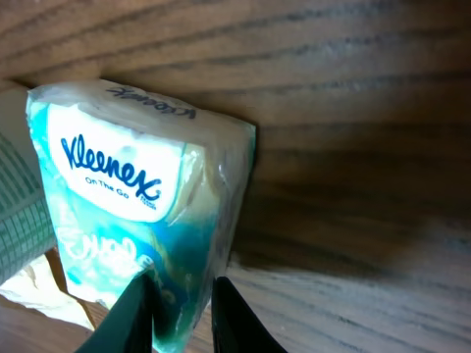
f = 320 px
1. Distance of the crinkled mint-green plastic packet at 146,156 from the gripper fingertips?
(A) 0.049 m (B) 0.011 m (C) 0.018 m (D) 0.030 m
A
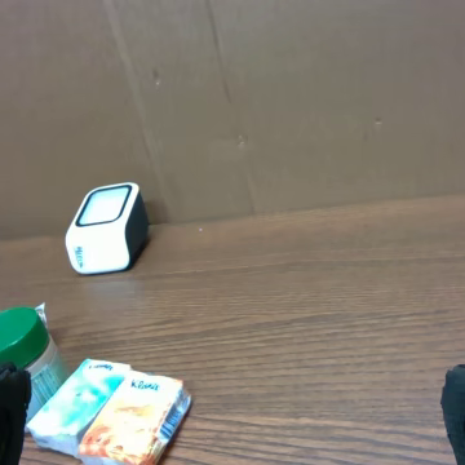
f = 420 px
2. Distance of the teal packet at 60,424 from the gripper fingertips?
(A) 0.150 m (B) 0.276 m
B
